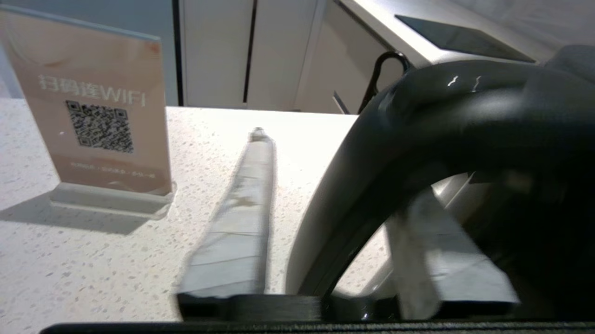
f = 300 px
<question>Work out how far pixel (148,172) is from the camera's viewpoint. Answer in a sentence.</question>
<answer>From the viewpoint of this photo, pixel (148,172) is 0.268 m away.</answer>
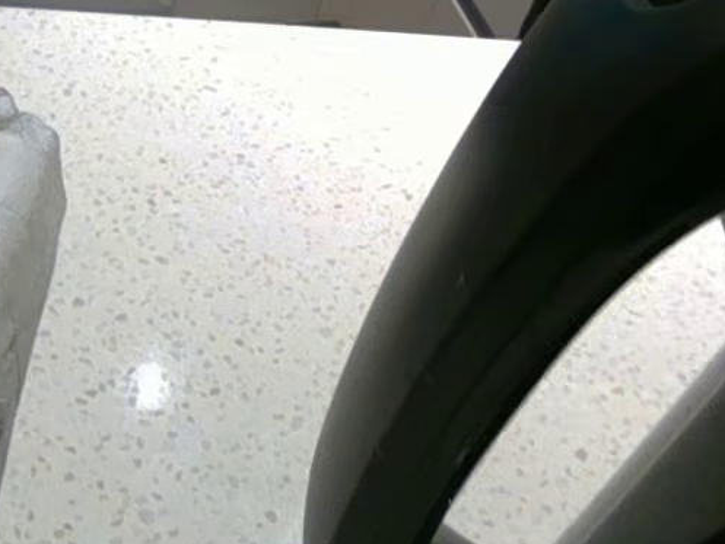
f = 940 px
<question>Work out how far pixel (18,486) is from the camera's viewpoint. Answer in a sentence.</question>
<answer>From the viewpoint of this photo, pixel (18,486) is 0.256 m away.</answer>
